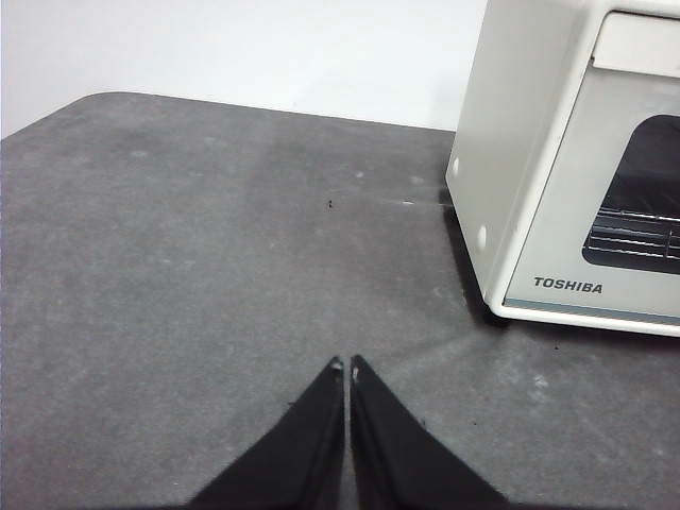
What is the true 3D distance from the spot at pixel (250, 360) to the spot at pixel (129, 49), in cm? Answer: Approximately 55.0 centimetres.
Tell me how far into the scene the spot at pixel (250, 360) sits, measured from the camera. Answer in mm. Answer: Depth: 282 millimetres.
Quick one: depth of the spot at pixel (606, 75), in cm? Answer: Estimated at 21.9 centimetres.
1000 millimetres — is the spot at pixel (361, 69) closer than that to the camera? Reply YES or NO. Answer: YES
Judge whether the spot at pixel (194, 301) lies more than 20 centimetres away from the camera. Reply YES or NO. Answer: YES
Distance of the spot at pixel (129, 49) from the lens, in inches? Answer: Depth: 25.5 inches.
